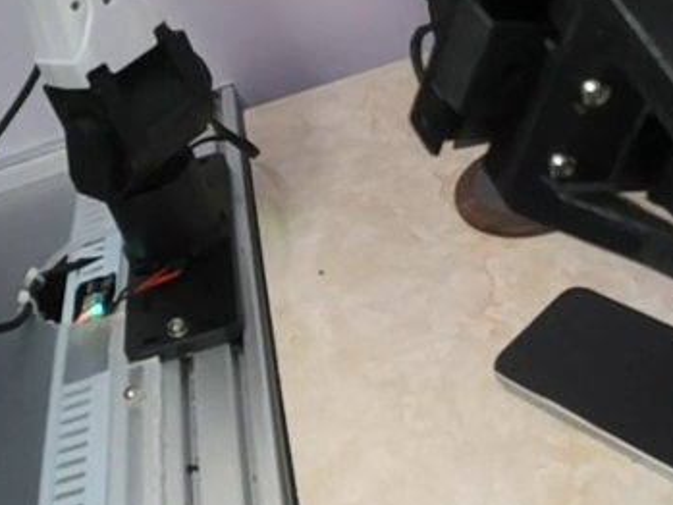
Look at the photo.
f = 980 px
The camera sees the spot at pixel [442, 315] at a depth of 20.7 inches.
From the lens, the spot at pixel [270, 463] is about 18.7 inches away.
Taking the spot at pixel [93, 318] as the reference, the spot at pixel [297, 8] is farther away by 6.9 inches.
